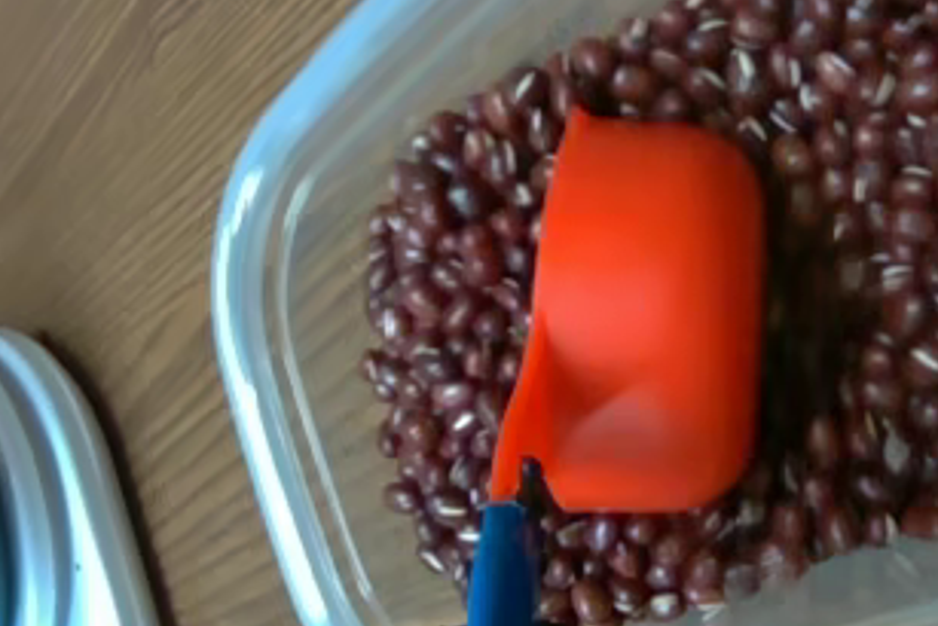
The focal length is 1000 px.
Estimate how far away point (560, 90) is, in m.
0.16
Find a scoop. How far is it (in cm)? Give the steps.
Pixel: (633, 407)
Opposite edges: (615, 509), (668, 125)
Span in the image = sqrt((668 - 615)^2 + (509 - 125)^2) = 388 px
Actual span ≈ 5.6 cm
Distance = focal length * actual span / span in the image = 1000 * 5.6 / 388 = 14.4 cm
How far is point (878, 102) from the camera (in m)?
0.14
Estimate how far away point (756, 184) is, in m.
0.14
